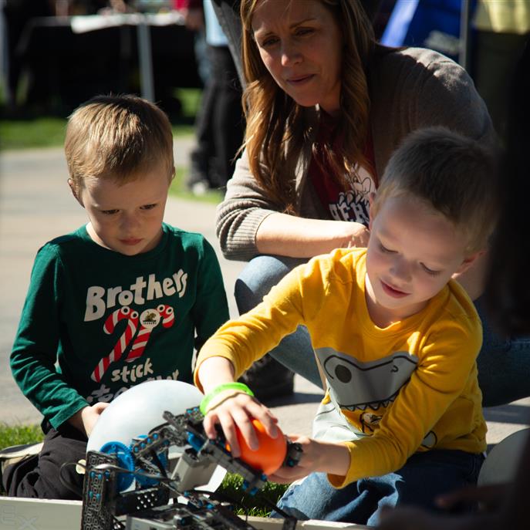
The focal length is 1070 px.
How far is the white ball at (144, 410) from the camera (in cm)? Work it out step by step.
Edges: (86, 450), (196, 387)
Real size: about 26.1 cm
Apparent size = sqrt((196 - 86)^2 + (450 - 387)^2) = 127 px
Distance from the camera = focal length * real size / apparent size = 1070 * 26.1 / 127 = 219.9 cm
